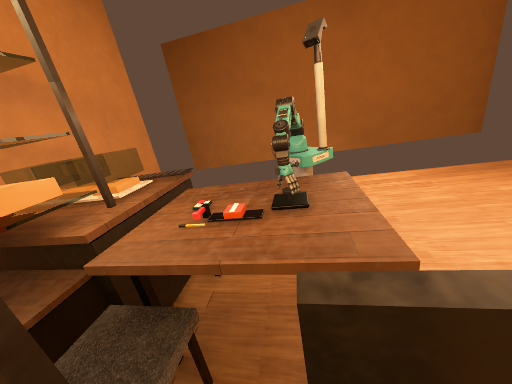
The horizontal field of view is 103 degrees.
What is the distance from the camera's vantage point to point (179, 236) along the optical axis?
919 mm

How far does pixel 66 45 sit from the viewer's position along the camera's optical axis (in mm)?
2413

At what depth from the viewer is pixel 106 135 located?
2806mm

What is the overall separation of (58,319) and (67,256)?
11.23 inches

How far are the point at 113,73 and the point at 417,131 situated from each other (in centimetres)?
624.0

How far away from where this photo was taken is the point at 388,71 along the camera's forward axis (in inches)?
178.96

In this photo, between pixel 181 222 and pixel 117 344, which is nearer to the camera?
pixel 117 344

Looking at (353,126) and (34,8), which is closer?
(34,8)

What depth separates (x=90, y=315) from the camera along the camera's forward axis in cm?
102.9

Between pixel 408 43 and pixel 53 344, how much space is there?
6541 millimetres

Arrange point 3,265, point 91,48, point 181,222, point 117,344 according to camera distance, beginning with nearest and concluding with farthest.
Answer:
point 117,344 → point 181,222 → point 3,265 → point 91,48

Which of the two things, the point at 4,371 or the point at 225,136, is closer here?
the point at 4,371

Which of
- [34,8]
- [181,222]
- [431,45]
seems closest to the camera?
[181,222]

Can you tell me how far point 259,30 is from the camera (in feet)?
15.373

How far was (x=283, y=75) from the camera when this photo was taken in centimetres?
493.4

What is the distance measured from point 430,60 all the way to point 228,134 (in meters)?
4.828

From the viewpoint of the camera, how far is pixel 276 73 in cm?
494.4

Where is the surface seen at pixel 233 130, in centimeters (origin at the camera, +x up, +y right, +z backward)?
(169.5, -62.0, -563.4)

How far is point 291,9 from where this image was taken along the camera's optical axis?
14.581ft

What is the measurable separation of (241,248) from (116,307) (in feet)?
2.384

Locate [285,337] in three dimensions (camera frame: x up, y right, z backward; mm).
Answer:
(-836, 169, -1175)

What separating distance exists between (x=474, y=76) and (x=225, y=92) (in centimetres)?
550.0

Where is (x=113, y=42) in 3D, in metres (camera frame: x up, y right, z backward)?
(2.241, -2.136, -3.064)
